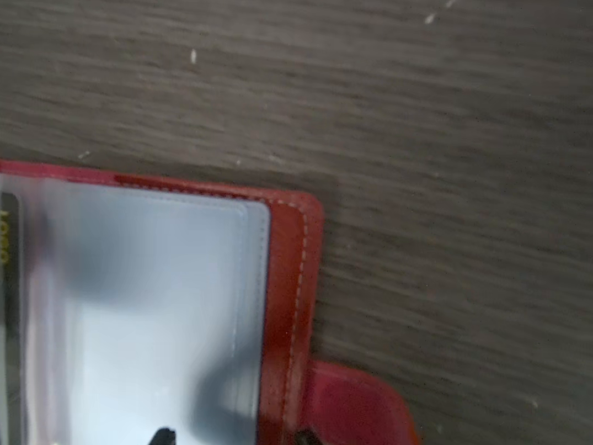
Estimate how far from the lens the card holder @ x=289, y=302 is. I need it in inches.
3.7
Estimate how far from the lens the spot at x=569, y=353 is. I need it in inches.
3.6
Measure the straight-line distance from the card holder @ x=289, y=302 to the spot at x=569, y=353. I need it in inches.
2.5
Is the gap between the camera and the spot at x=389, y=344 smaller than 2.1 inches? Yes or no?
no
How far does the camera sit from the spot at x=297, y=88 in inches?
3.6
